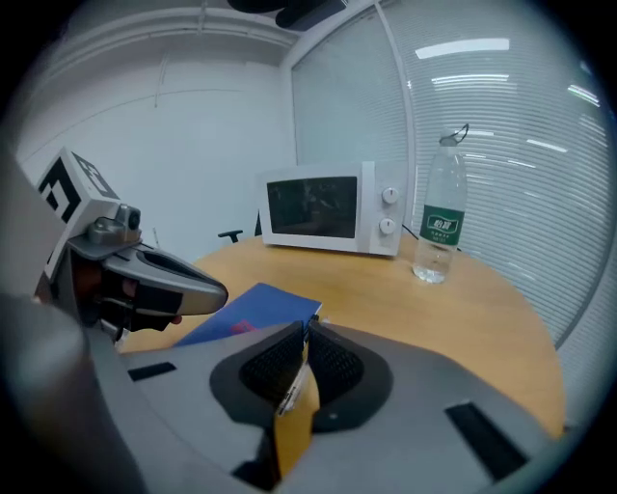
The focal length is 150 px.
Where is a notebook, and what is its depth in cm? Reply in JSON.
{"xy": [264, 306], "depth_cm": 24.0}
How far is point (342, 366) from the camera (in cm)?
6.4
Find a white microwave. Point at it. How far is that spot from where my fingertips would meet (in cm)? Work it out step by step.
Where the fingertips would meet: pixel (299, 317), depth ≈ 10.7 cm
White microwave: pixel (350, 208), depth ≈ 36.5 cm
Forward = object depth − fingertip depth = 36.5 − 10.7 = 25.8 cm
Right of the fingertips ≈ 11.6 cm
Down from the fingertips ≈ -15.7 cm
Total distance = √(forward² + right² + down²) = √(25.8² + 11.6² + (-15.7)²) = 32.4 cm
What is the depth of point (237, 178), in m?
1.254
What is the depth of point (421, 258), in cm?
28.1
